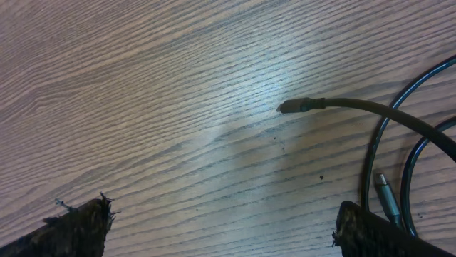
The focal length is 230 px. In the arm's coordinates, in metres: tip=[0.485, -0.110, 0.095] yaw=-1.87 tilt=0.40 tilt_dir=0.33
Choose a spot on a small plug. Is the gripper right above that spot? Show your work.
Small plug: at (291, 106)
Spot straight below the gripper: (255, 157)
Gap right in the image ≈ 0.027 m
Gap up in the image ≈ 0.042 m
Image right, in the arm's axes = (cos(yaw), sin(yaw)) = (cos(-1.87), sin(-1.87)) = (-0.295, -0.956)
Image up, in the arm's axes = (-sin(yaw), cos(yaw)) = (0.956, -0.295)
Move = gap right × image right + gap up × image up = 0.027 × (-0.295, -0.956) + 0.042 × (0.956, -0.295) = (0.032, -0.038) m
Target = tip + move = (0.485, -0.110) + (0.032, -0.038) = (0.517, -0.148) m
Distance to move = √(0.032² + (-0.038)²) = 0.050 m
Lined up (within 0.02 m)? 0.050 ≥ 0.02, so no
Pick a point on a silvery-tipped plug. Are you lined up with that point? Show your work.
Silvery-tipped plug: at (385, 195)
Spot straight below the gripper: (255, 157)
Gap right in the image ≈ 0.094 m
Gap up in the image ≈ -0.019 m
Image right, in the arm's axes = (cos(yaw), sin(yaw)) = (cos(-1.87), sin(-1.87)) = (-0.295, -0.956)
Image up, in the arm's axes = (-sin(yaw), cos(yaw)) = (0.956, -0.295)
Move = gap right × image right + gap up × image up = 0.094 × (-0.295, -0.956) + (-0.019) × (0.956, -0.295) = (-0.046, -0.084) m
Target = tip + move = (0.485, -0.110) + (-0.046, -0.084) = (0.439, -0.194) m
Distance to move = √((-0.046)² + (-0.084)²) = 0.096 m
Lined up (within 0.02 m)? 0.096 ≥ 0.02, so no
